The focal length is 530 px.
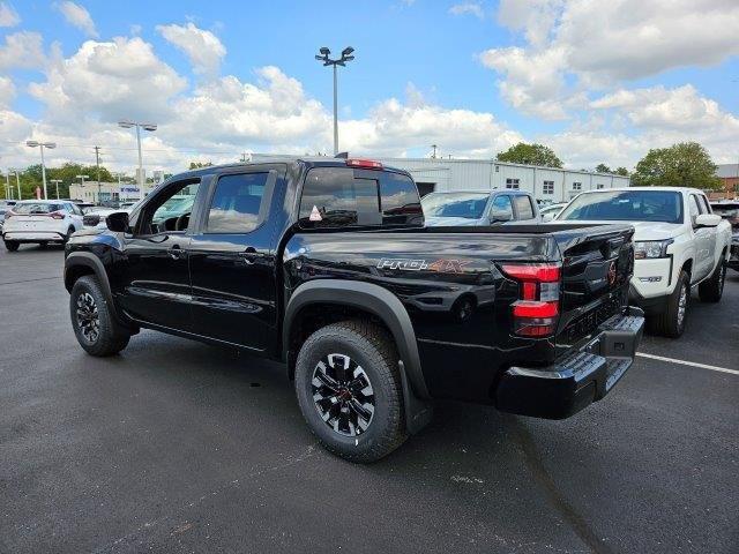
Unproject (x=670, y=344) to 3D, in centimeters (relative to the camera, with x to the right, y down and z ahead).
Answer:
(331, 74, 583)

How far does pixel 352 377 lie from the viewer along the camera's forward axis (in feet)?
10.5

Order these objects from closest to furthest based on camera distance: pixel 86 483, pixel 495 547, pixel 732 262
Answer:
1. pixel 495 547
2. pixel 86 483
3. pixel 732 262

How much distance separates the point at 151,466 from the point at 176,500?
1.44 feet

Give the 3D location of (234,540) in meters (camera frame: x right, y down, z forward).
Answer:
(-0.64, 1.25, 2.52)

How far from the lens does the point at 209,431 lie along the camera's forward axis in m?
3.68

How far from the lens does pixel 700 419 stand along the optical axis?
388cm

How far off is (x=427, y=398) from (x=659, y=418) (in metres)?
2.05

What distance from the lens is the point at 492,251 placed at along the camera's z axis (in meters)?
2.64

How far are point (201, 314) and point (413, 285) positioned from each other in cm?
202

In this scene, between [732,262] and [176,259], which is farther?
[732,262]

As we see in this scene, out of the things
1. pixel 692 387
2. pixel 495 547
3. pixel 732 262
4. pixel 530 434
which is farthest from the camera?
pixel 732 262

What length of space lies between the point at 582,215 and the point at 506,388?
17.2ft

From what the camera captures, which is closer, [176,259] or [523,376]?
[523,376]

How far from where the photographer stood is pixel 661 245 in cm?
550

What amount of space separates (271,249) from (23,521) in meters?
2.00

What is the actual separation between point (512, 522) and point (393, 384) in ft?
3.01

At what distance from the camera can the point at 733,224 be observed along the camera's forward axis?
433 inches

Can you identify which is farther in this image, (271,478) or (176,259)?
(176,259)

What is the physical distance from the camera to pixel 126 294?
15.8 feet

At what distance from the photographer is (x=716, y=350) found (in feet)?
18.5

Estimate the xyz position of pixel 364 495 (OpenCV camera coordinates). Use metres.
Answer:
(-0.03, 1.20, 2.90)

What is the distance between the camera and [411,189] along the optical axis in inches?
185
